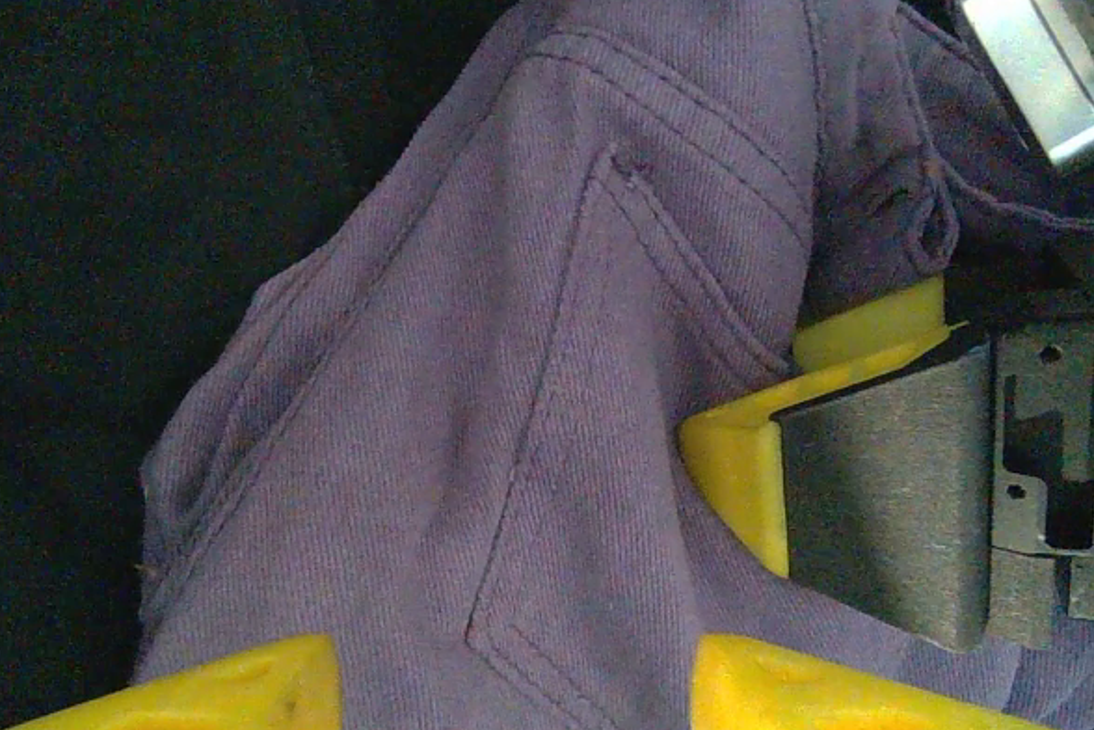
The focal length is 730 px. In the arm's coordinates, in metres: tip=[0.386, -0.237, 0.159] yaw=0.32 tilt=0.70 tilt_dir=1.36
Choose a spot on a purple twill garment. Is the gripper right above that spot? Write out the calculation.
Purple twill garment: pixel (419, 466)
Where the gripper would land: (409, 616)
Error right in the picture ≈ 0.002 m
Error up in the picture ≈ 0.029 m
Picture right, in the arm's axes = (cos(yaw), sin(yaw)) = (cos(0.32), sin(0.32)) = (0.949, 0.315)
Picture up, in the arm's axes = (-sin(yaw), cos(yaw)) = (-0.315, 0.949)
Move = error right * picture right + error up * picture up = 0.002 * (0.949, 0.315) + 0.029 * (-0.315, 0.949) = (-0.007, 0.028) m
Target = tip + move = (0.386, -0.237) + (-0.007, 0.028) = (0.379, -0.209) m
Length of the move = sqrt((-0.007)^2 + 0.028^2) = 0.029 m
Lined up (within 0.02 m)? 0.029 >= 0.02, so no
